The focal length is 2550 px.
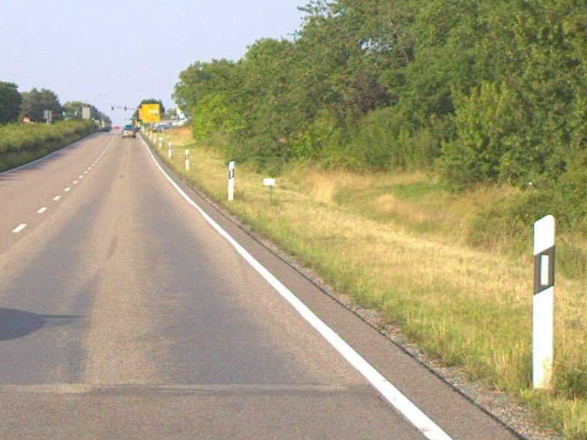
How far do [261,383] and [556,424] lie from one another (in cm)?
271

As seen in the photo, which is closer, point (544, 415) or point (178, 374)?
point (544, 415)

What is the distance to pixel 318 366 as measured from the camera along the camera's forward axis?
17.7 metres

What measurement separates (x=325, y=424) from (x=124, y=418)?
1138mm

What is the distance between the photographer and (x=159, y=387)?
53.5ft

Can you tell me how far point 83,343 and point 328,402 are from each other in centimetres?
478

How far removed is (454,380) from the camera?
17022mm

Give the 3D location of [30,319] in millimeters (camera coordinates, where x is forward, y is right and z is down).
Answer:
(22471, -2324, 873)

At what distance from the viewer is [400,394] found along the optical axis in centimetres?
1583

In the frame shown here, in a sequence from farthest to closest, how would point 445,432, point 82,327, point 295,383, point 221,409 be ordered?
point 82,327 > point 295,383 > point 221,409 > point 445,432

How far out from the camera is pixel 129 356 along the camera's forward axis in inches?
729

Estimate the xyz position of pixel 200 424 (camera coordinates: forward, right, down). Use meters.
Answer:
(14.11, -0.52, 1.12)

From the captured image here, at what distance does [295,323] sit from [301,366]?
4317mm

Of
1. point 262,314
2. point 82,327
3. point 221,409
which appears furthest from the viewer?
point 262,314

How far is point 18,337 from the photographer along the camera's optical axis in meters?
20.4

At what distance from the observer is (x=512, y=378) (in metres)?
16.9

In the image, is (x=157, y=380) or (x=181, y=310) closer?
(x=157, y=380)

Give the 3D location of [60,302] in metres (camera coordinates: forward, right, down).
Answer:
(24.91, -2.27, 0.80)

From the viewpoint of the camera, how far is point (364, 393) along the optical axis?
627 inches

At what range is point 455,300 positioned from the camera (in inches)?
990

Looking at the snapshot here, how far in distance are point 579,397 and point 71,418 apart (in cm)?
342

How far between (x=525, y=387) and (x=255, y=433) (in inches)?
121

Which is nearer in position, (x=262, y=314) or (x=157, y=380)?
(x=157, y=380)
